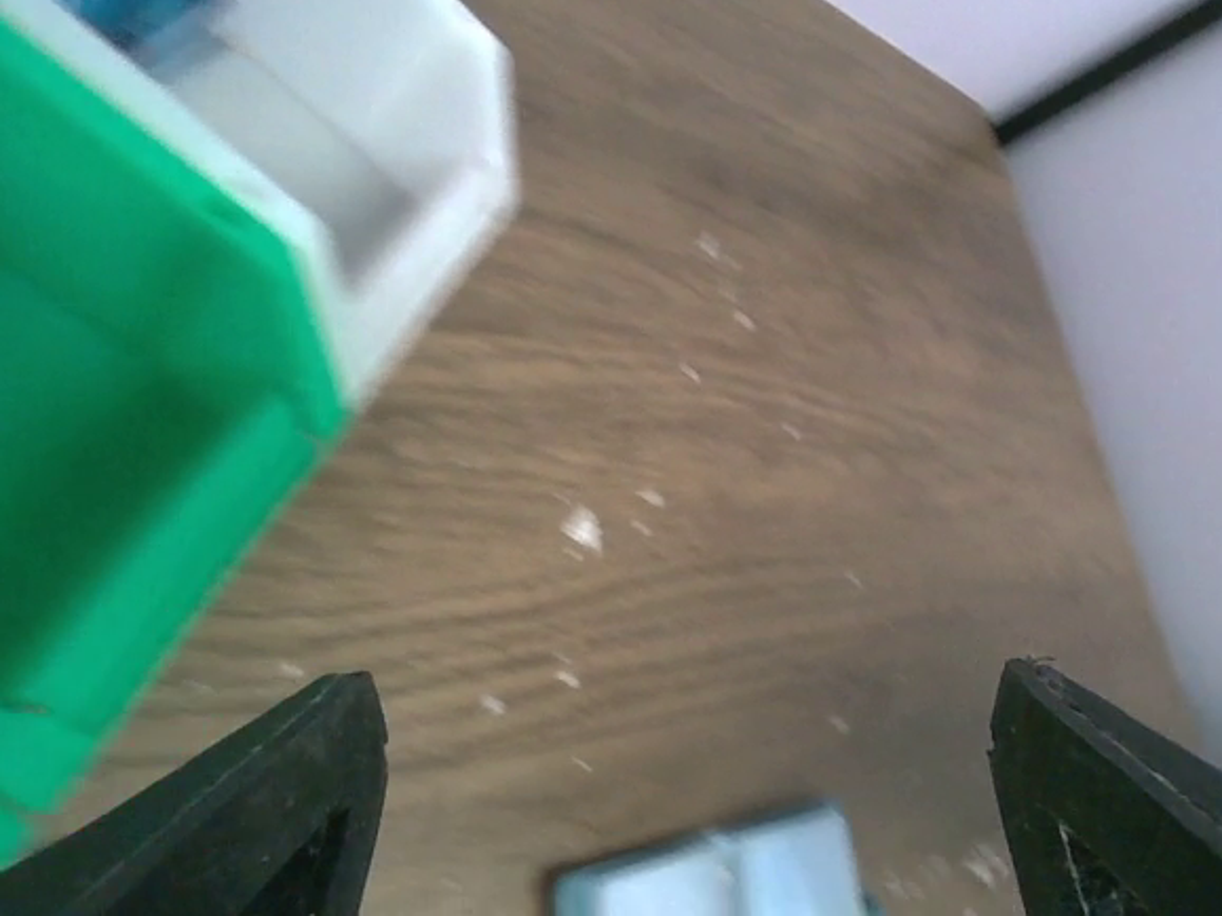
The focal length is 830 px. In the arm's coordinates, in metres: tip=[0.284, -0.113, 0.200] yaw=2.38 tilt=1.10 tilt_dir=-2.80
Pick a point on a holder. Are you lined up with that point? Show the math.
Holder: at (718, 879)
Spot straight below the gripper: (225, 793)
Gap right in the image ≈ 0.176 m
Gap up in the image ≈ -0.023 m
Image right, in the arm's axes = (cos(yaw), sin(yaw)) = (cos(2.38), sin(2.38)) = (-0.724, 0.690)
Image up, in the arm's axes = (-sin(yaw), cos(yaw)) = (-0.690, -0.724)
Move = gap right * image right + gap up * image up = 0.176 * (-0.724, 0.690) + (-0.023) * (-0.690, -0.724) = (-0.112, 0.138) m
Goal = tip + move = (0.284, -0.113) + (-0.112, 0.138) = (0.172, 0.025) m
Length of the move = sqrt((-0.112)^2 + 0.138^2) = 0.178 m
Lined up (within 0.02 m)? 0.178 >= 0.02, so no
